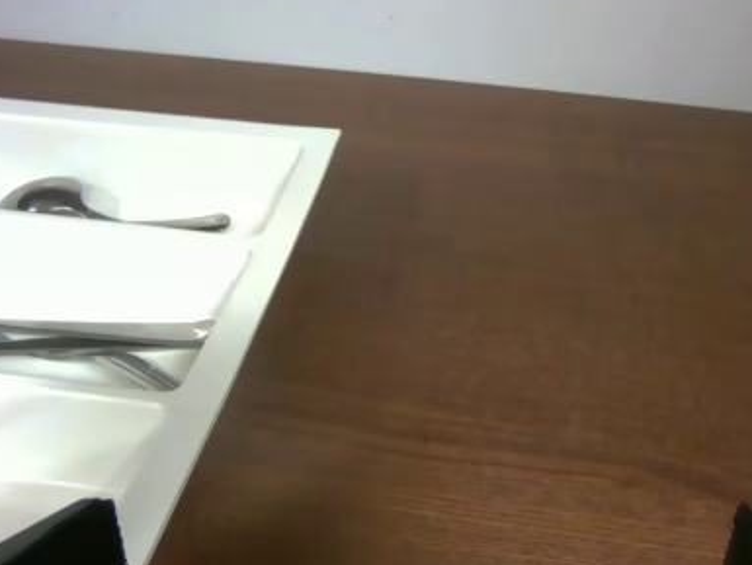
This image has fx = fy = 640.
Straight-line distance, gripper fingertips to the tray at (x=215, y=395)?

The separation between the fingertips and the tray at (x=215, y=395) measures 15.7 centimeters.

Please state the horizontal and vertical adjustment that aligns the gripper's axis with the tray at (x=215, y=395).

To line the gripper up with the tray at (x=215, y=395) in its own frame, it should move 7.5 centimeters left and 5.8 centimeters down.

